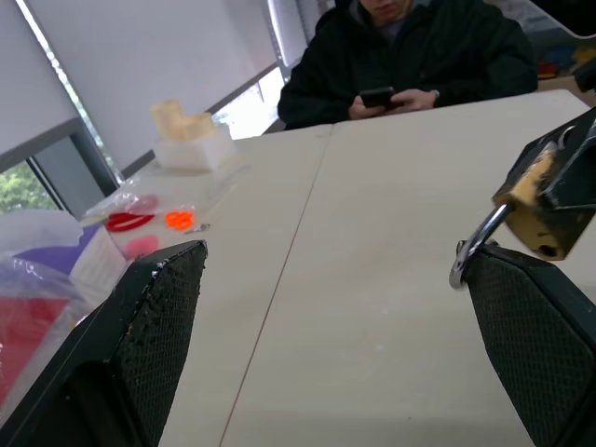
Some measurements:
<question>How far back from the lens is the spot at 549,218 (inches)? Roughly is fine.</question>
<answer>~4 inches</answer>
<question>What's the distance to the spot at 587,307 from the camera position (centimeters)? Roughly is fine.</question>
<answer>~6 centimeters</answer>
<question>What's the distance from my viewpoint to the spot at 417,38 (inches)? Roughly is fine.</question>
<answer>~35 inches</answer>
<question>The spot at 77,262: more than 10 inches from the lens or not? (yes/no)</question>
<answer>Yes</answer>
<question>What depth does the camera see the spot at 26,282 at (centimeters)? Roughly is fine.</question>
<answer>~28 centimeters</answer>
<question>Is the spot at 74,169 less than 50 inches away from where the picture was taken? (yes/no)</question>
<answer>Yes</answer>
